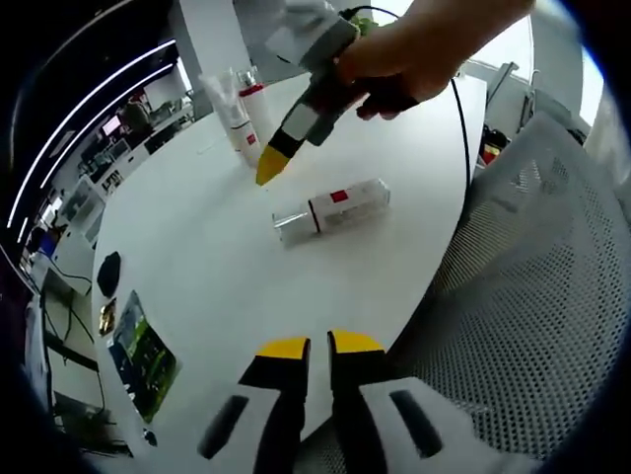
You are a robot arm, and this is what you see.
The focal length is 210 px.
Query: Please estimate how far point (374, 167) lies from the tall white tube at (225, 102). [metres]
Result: ~0.249 m.
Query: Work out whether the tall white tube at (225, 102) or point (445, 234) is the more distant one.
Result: The tall white tube at (225, 102).
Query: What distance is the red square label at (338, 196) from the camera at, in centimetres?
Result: ~20.7 cm.
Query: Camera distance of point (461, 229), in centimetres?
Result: ~18.9 cm.
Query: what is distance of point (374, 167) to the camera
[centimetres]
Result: ~27.5 cm.
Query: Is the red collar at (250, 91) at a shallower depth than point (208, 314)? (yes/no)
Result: No.
